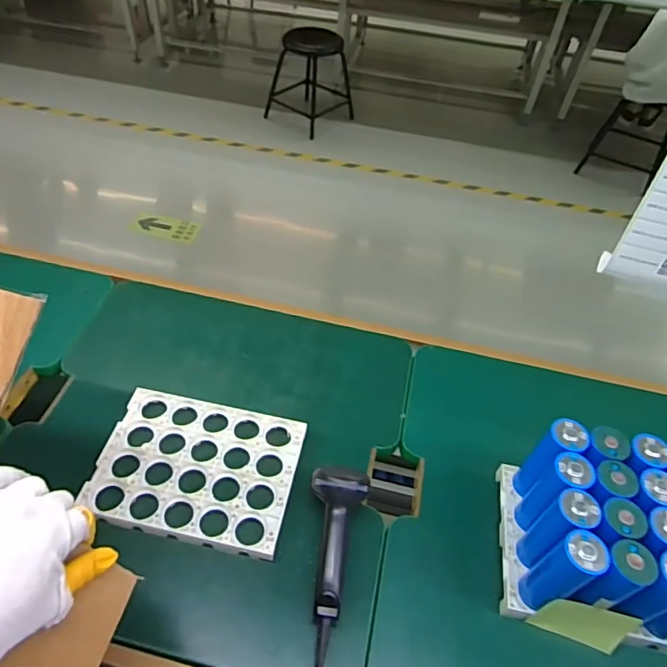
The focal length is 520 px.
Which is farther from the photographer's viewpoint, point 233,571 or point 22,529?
point 233,571

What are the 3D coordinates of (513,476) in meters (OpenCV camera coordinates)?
(0.224, 0.180, 0.653)

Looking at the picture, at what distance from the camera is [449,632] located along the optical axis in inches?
21.87

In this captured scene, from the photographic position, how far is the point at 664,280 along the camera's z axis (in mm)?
411

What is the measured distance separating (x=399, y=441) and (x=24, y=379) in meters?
0.54

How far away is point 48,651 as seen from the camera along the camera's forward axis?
0.36 m

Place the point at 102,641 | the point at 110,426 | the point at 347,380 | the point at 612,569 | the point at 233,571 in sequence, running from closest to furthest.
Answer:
the point at 102,641, the point at 612,569, the point at 233,571, the point at 110,426, the point at 347,380

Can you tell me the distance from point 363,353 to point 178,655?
468 mm

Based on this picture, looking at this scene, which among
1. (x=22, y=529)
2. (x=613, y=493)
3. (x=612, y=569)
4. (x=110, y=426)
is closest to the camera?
(x=22, y=529)

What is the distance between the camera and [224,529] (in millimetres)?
585

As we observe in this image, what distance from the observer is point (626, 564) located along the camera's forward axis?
46.6 cm

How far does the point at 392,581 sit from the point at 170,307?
1.662 ft

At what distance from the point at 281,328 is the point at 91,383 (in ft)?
0.95

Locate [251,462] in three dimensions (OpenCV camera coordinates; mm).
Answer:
(-104, 161, 642)

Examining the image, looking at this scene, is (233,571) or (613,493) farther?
(233,571)

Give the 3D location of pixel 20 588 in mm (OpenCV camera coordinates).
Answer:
(-199, 162, 319)

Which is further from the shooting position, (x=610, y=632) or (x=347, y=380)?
(x=347, y=380)

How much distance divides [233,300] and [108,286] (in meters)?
0.22

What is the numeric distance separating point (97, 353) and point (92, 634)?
455mm

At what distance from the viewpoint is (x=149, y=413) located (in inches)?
26.99

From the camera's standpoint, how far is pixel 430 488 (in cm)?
67.1

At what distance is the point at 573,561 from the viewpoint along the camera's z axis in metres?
0.46

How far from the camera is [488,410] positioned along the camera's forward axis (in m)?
0.79
